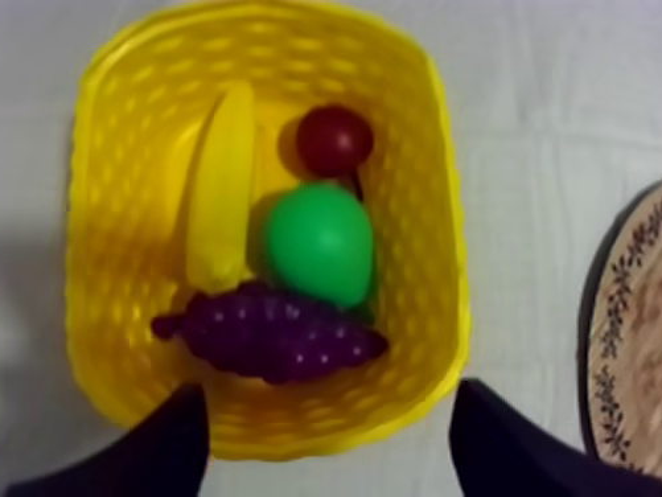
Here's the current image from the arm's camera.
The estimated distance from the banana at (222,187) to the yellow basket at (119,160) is 66 mm.
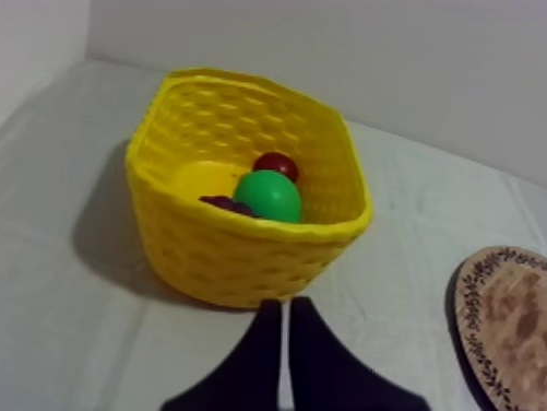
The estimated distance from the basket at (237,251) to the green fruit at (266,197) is 96 mm.
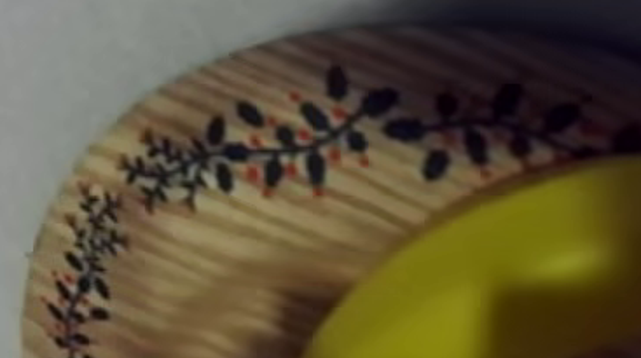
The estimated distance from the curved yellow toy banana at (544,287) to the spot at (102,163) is 123 mm.
